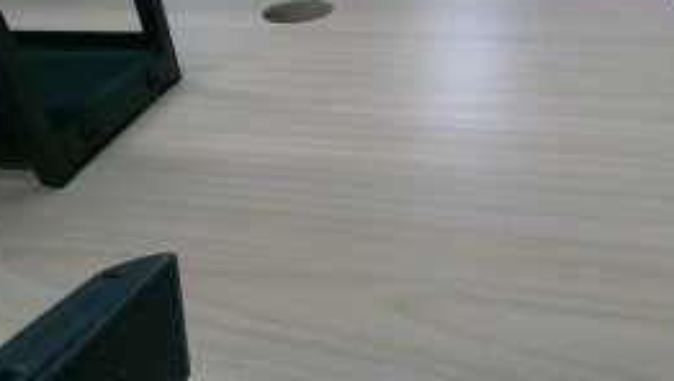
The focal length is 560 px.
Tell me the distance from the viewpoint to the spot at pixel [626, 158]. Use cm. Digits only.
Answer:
11.1
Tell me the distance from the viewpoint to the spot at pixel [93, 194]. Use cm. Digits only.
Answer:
11.8
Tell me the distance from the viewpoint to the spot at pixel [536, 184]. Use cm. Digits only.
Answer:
10.6
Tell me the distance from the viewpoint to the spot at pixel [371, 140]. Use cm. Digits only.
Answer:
12.6
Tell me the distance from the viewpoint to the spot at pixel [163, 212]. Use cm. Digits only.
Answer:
11.0
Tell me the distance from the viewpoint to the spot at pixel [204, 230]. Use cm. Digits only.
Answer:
10.5
